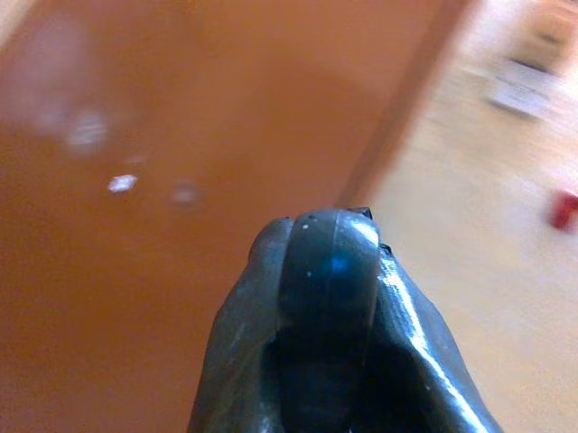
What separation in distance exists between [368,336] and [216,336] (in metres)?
0.027

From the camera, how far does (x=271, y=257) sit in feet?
0.241

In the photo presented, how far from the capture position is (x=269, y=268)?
0.071m

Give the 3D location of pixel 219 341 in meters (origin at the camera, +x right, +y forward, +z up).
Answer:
(-0.012, 0.065, -0.023)

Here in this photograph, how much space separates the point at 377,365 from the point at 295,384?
0.044ft

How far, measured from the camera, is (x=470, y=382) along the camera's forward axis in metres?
0.057

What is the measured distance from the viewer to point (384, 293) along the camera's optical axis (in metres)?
0.064

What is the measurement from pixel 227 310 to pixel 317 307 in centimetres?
2.0

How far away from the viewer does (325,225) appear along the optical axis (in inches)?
2.52

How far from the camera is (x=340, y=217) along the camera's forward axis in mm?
65

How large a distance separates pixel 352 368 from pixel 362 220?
25mm

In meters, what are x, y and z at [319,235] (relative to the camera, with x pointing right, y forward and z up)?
(0.005, 0.062, -0.004)

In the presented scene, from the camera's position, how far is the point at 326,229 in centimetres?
6.3

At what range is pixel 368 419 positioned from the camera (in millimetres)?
59

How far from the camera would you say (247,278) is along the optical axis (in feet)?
0.238

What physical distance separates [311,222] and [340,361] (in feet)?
0.077

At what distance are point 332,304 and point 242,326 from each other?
0.017 metres

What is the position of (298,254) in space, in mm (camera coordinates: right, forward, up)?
(2, 61, -7)
